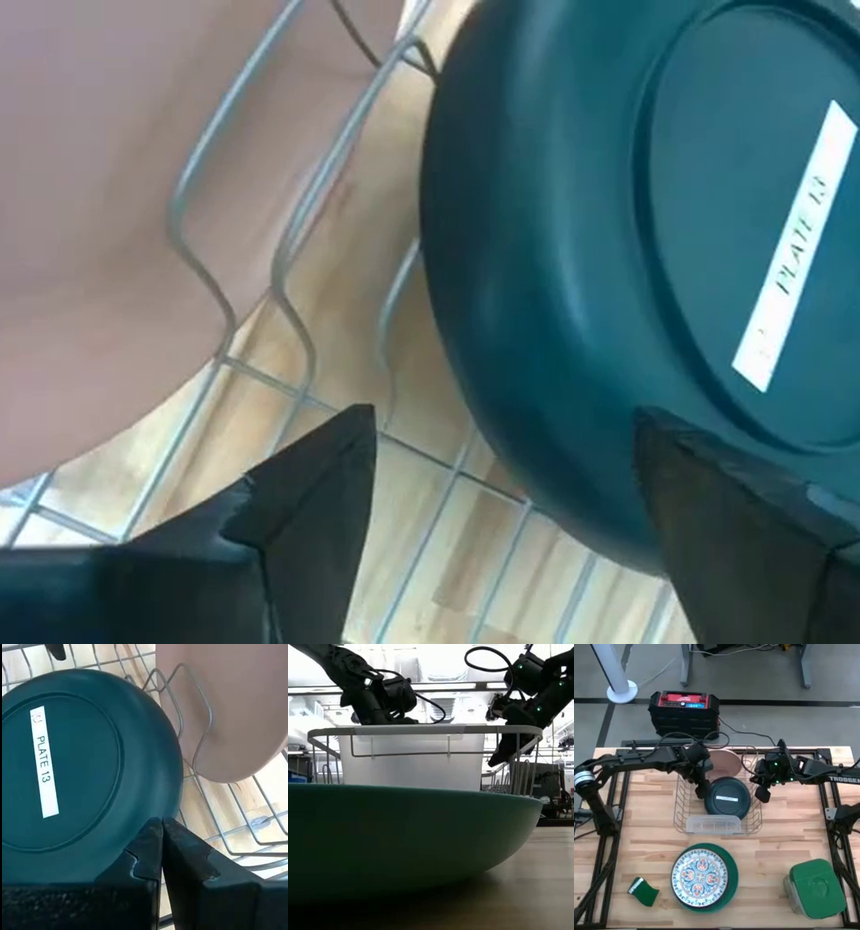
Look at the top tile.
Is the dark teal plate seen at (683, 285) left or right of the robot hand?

right

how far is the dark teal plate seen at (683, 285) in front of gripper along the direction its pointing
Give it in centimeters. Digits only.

2.5

